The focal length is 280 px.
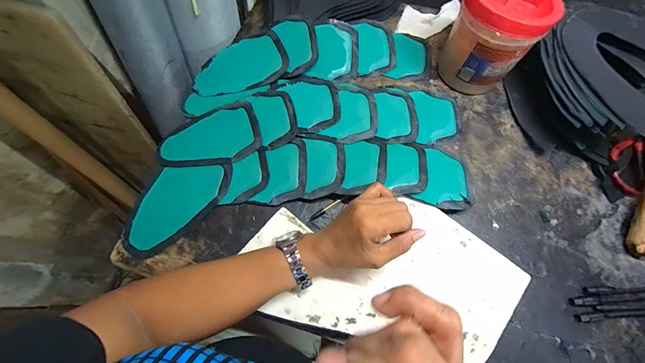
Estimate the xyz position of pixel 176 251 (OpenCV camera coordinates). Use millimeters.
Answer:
(-198, 95, 378)

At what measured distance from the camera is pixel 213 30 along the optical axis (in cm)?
49.0

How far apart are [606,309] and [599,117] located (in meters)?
0.246

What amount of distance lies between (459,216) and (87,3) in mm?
641

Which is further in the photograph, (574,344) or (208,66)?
(208,66)

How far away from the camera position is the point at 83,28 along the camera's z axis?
1.460ft

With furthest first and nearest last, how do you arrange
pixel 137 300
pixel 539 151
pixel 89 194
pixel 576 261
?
pixel 89 194 > pixel 539 151 > pixel 576 261 > pixel 137 300

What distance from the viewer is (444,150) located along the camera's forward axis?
438 millimetres

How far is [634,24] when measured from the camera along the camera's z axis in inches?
16.32

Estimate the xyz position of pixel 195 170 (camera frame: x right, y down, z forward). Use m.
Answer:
(-0.188, -0.017, 0.413)

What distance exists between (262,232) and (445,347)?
10.97 inches

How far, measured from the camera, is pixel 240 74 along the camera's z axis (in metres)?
0.473

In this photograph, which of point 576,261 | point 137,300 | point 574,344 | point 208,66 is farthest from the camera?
point 208,66

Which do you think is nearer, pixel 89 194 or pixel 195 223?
pixel 195 223

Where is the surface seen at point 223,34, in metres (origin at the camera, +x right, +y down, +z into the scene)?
(-0.179, -0.267, 0.506)

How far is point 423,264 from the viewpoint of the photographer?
35.2 cm

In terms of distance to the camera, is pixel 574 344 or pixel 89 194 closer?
pixel 574 344

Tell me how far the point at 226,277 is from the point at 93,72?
1.435ft

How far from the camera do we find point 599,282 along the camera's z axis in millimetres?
360

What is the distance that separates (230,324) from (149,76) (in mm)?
455

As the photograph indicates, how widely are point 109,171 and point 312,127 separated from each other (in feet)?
2.456

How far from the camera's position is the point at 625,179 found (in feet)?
1.389

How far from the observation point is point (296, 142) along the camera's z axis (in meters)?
0.432
